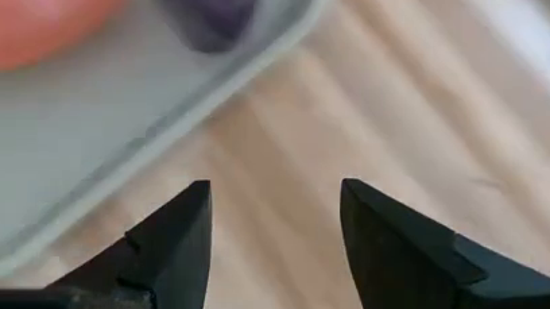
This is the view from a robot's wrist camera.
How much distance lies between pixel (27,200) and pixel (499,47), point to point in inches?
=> 14.0 in.
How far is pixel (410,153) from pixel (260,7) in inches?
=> 5.9 in.
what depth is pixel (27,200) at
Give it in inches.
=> 11.2 in.
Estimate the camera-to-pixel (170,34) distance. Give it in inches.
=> 12.0 in.
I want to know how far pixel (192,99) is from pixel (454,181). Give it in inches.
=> 7.7 in.
